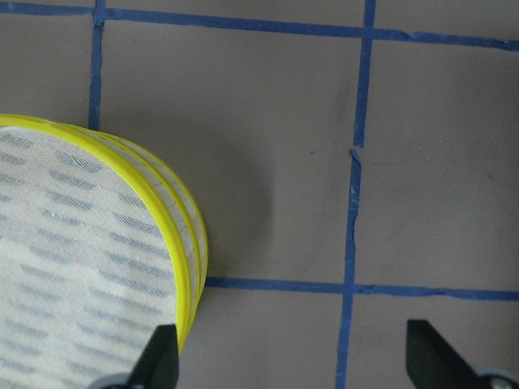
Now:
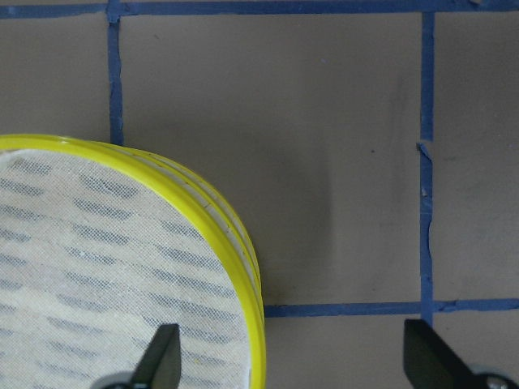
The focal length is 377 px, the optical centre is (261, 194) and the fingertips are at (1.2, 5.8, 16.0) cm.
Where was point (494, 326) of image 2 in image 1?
[405, 309]
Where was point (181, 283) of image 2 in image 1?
[131, 244]
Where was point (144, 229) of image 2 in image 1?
[105, 199]
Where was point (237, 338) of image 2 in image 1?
[173, 292]
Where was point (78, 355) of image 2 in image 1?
[43, 297]
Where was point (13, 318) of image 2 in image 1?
out of view
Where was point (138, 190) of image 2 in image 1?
[102, 166]
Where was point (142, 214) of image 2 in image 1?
[103, 186]
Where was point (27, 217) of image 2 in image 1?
[10, 181]
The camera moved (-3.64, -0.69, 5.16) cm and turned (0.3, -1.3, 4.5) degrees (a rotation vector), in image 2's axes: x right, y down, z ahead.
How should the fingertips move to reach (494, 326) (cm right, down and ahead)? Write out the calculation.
Match in image 1: (405, 309)
Lens distortion: small
With the camera's turn undone = (405, 309) rotated by (-0.3, 1.3, -4.5) degrees = (424, 300)
Disparity in x = 424 − 494 = -70 px
Pixels from centre = 424 − 261 = 163 px
Depth = (focal length × move right − pixels from centre × move ahead) / disparity = (377 × (-3.64) − 163 × 5.16) / (-70) = (-1372.28 − 841.08) / (-70) = -2213.36 / (-70) = 31.6 cm
Right of the camera = (x − centre x) × depth / focal length = (494 − 261) × 31.6 / 377 = 19.5 cm
Down from the camera = (y − centre y) × depth / focal length = (326 − 194) × 31.6 / 377 = 11.1 cm
Offset = (right, down, depth) − fingertips = (19.5, 11.1, 31.6) − (1.2, 5.8, 16.0) = (18.3, 5.3, 15.6) cm
Is that point where the fingertips would close? no
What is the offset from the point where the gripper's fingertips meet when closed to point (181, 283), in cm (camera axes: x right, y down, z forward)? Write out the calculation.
Match in image 1: (131, 244)
Lens distortion: small
With the camera's turn undone = (131, 244) rotated by (-0.3, 1.3, -4.5) degrees = (145, 255)
Disparity in x = 145 − 181 = -36 px
Pixels from centre = 145 − 261 = -116 px
Depth = (focal length × move right − pixels from centre × move ahead) / disparity = (377 × (-3.64) − (-116) × 5.16) / (-36) = (-1372.28 − (-598.56)) / (-36) = -773.72 / (-36) = 21.5 cm
Right of the camera = (x − centre x) × depth / focal length = (181 − 261) × 21.5 / 377 = -4.6 cm
Down from the camera = (y − centre y) × depth / focal length = (283 − 194) × 21.5 / 377 = 5.1 cm
Offset = (right, down, depth) − fingertips = (-4.6, 5.1, 21.5) − (1.2, 5.8, 16.0) = (-5.8, -0.7, 5.5) cm
Is that point where the fingertips would close? no
